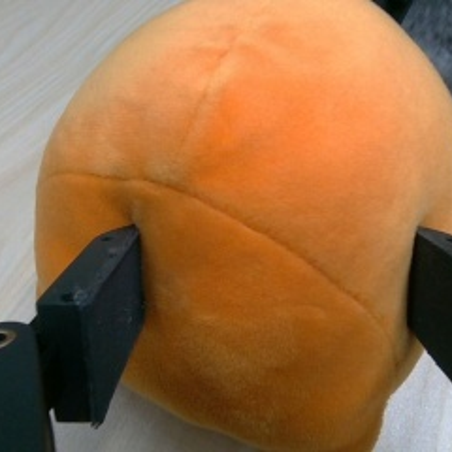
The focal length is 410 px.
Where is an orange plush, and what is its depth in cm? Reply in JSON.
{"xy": [260, 136], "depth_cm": 7.8}
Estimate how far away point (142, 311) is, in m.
0.089
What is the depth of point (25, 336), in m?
0.061
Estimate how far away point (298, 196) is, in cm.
7.7
